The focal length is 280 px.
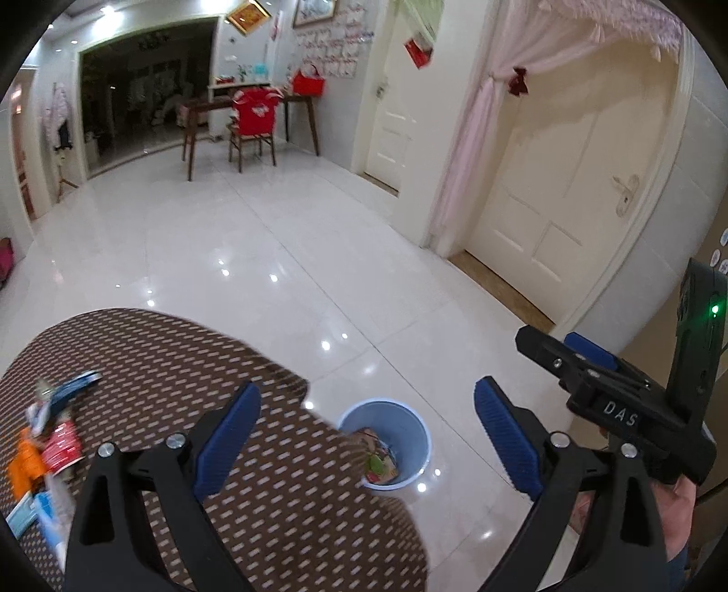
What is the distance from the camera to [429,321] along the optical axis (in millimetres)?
1308

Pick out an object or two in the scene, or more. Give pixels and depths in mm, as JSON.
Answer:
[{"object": "brown dotted desk", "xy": [291, 491], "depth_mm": 163}]

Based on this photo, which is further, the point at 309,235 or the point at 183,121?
the point at 183,121

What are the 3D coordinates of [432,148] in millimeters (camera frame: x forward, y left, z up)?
(1360, -365, 867)

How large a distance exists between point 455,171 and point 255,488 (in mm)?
1553

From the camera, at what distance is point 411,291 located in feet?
4.70

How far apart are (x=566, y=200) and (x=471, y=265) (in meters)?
0.76

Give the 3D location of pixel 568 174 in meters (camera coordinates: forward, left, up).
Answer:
(1.087, -1.061, 0.689)

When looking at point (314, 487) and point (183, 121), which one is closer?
point (314, 487)

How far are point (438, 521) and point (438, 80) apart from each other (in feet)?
6.37

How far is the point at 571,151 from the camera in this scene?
100.6 centimetres

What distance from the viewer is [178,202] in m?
1.73

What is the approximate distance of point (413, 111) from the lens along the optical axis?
1846mm

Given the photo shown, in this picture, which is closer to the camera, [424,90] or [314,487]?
[314,487]

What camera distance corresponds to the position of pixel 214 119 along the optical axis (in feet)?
9.29

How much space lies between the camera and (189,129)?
220.3 centimetres

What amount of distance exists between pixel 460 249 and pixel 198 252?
1637 mm

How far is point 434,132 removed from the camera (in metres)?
1.30
